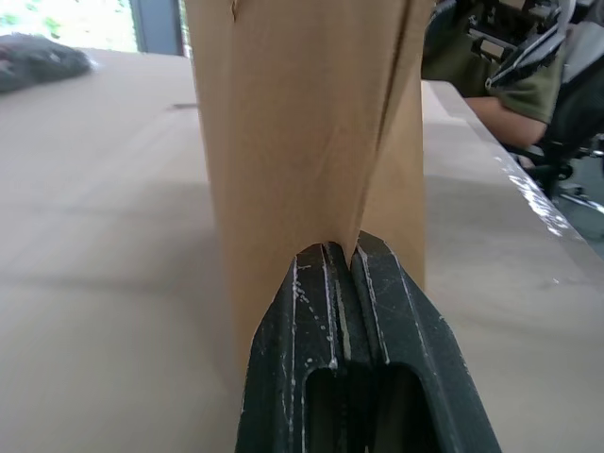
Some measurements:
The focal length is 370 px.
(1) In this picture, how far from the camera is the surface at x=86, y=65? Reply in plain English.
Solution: The surface at x=86, y=65 sits about 55.2cm away.
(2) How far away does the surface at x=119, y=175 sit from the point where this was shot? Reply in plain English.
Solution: I'd say 31.0cm.
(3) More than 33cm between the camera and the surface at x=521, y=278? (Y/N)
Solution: N
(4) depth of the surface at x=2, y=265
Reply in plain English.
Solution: It's 21.3cm away.
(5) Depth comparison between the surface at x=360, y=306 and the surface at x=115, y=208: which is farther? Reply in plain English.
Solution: The more distant is the surface at x=115, y=208.
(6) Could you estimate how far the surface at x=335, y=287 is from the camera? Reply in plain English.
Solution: That's 6.9cm.
